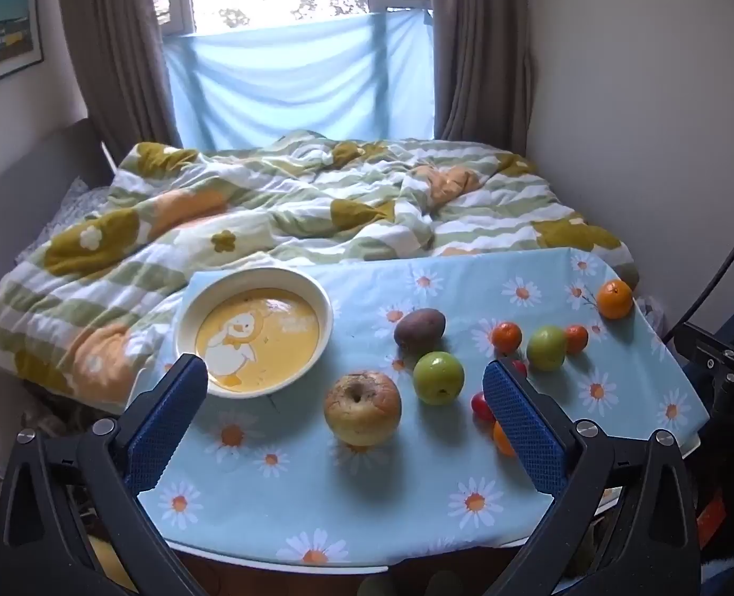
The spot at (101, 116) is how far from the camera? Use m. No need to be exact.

0.98 meters

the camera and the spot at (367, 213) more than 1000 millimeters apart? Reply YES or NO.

NO

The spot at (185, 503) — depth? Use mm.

243 millimeters

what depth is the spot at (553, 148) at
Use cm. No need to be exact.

109 centimeters

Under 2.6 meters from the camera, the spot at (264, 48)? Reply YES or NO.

YES

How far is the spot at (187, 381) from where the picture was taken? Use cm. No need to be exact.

9 centimeters

